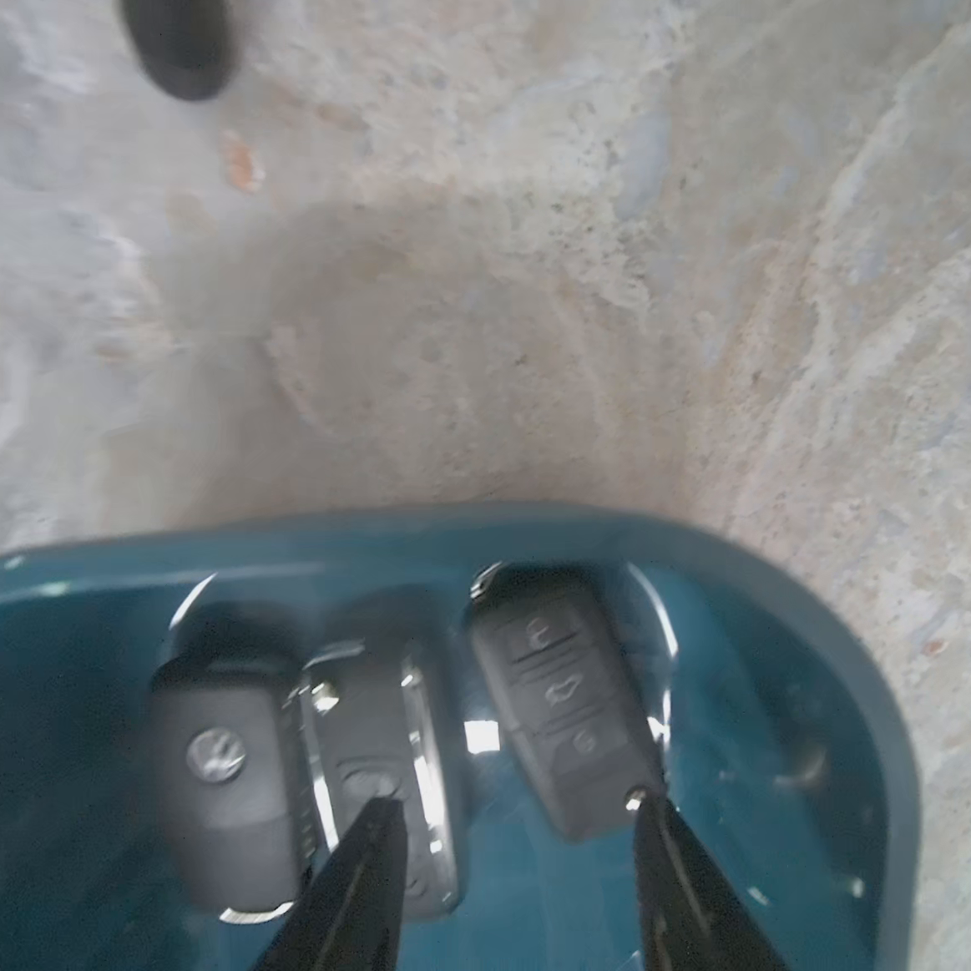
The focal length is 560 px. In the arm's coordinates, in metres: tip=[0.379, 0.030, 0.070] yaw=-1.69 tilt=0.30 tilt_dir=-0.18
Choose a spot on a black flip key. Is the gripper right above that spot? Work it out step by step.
Black flip key: pixel (547, 649)
Going straight down, the gripper lands at: (515, 703)
Error right in the picture ≈ 0.008 m
Error up in the picture ≈ 0.013 m
Picture right, in the arm's axes = (cos(yaw), sin(yaw)) = (cos(-1.69), sin(-1.69)) = (-0.119, -0.993)
Picture up, in the arm's axes = (-sin(yaw), cos(yaw)) = (0.993, -0.119)
Move = error right × picture right + error up × picture up = 0.008 × (-0.119, -0.993) + 0.013 × (0.993, -0.119) = (0.012, -0.009) m
New position = tip + move = (0.379, 0.030) + (0.012, -0.009) = (0.391, 0.021) m
Distance to move = √(0.012² + (-0.009)²) = 0.015 m
Lined up (within 0.02 m)? 0.015 < 0.02, so yes
